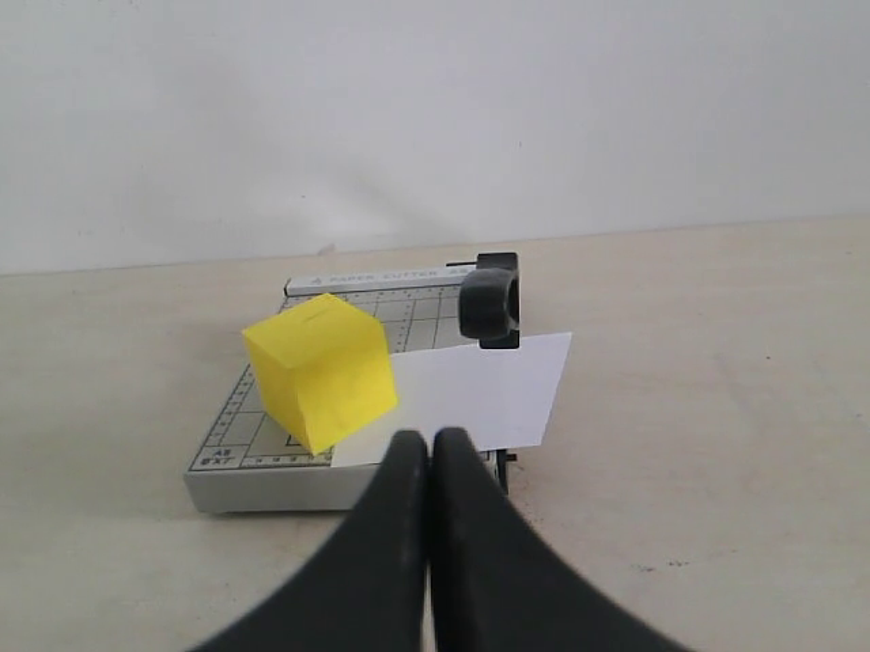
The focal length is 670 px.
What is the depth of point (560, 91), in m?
0.61
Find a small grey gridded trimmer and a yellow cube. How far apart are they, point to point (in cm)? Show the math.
Small grey gridded trimmer: pixel (249, 467), depth ≈ 38.2 cm
Yellow cube: pixel (318, 353), depth ≈ 36.4 cm
Gap across the image ≈ 7.9 cm
Depth gap = 38.2 - 36.4 = 1.8 cm
Distance = √(gap across the image² + depth gap²) = √(7.9² + 1.8²) = 8.1 cm
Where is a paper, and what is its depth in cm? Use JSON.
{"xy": [496, 394], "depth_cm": 40.9}
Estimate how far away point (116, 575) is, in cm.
37.6
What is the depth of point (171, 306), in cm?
66.6
